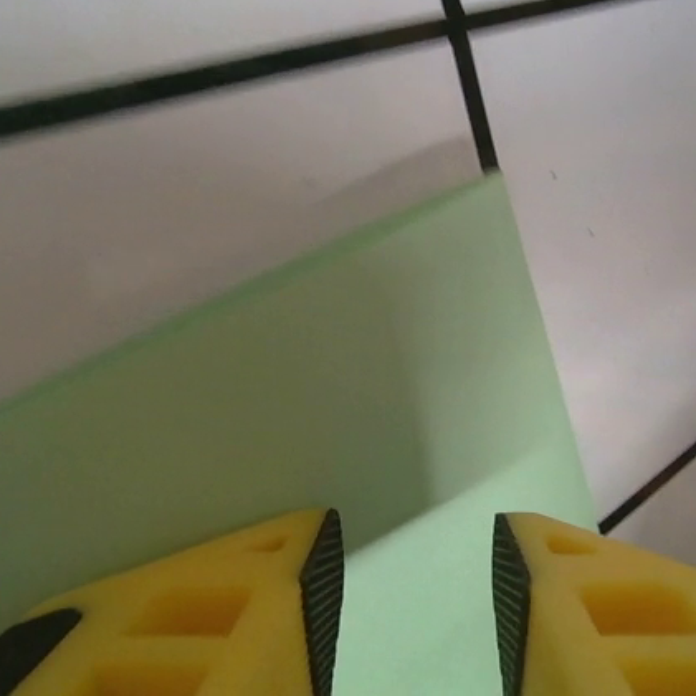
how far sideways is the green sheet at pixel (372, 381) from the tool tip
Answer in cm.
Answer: 0.7 cm left
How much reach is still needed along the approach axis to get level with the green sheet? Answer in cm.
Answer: approx. 1.5 cm
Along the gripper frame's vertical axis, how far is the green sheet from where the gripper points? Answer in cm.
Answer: 1.8 cm up
